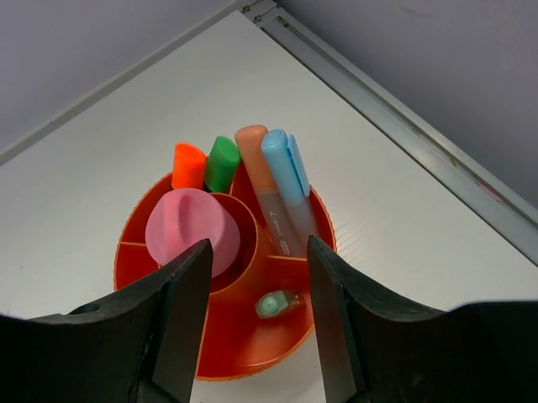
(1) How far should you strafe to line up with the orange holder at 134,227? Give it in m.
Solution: 0.090 m to the left, approximately.
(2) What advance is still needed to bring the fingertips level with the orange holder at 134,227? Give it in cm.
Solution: Approximately 5.7 cm.
